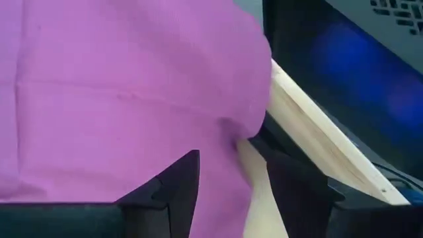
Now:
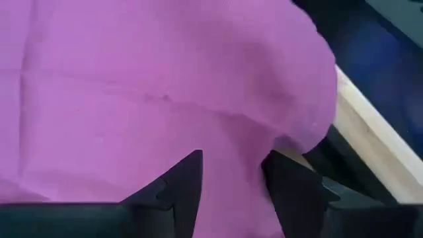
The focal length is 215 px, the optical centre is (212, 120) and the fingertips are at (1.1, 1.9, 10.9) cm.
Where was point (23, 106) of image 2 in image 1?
[18, 110]
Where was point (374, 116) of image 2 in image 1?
[305, 100]
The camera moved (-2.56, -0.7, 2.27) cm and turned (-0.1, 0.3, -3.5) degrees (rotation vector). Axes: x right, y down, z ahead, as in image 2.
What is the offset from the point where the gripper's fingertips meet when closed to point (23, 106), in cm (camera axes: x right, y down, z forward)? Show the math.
Match in image 1: (18, 110)
Lens distortion: small
With the camera's turn undone = (18, 110) rotated by (0.1, -0.3, 3.5) degrees = (17, 98)
Parallax in y = 98 − 106 = -8 px, too small to triangulate
Estimated depth ≈ 17.0 cm
Right of the camera ≈ -15.1 cm
Down from the camera ≈ -1.1 cm
From the fingertips = (right, down, depth) − fingertips = (-15.1, -1.1, 17.0) − (1.1, 1.9, 10.9) = (-16.2, -3.0, 6.1) cm
Between the fingers? no
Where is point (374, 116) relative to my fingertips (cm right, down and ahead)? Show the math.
Match in image 1: (305, 100)
Lens distortion: small
With the camera's turn undone = (305, 100) rotated by (0.1, -0.3, 3.5) degrees = (305, 105)
Parallax in x = 305 − 374 = -69 px
Pixels from centre = 305 − 212 = 93 px
Depth = (focal length × move right − pixels from centre × move ahead) ÷ parallax = (215 × (-2.56) − 93 × 2.27) ÷ (-69) = (-550.4 − 211.11) ÷ (-69) = -761.51 ÷ (-69) = 11.0 cm
Right of the camera = (x − centre x) × depth ÷ focal length = (374 − 212) × 11.0 ÷ 215 = 8.3 cm
Down from the camera = (y − centre y) × depth ÷ focal length = (116 − 120) × 11.0 ÷ 215 = -0.2 cm
From the fingertips = (right, down, depth) − fingertips = (8.3, -0.2, 11.0) − (1.1, 1.9, 10.9) = (7.2, -2.1, 0.1) cm
Between the fingers? no
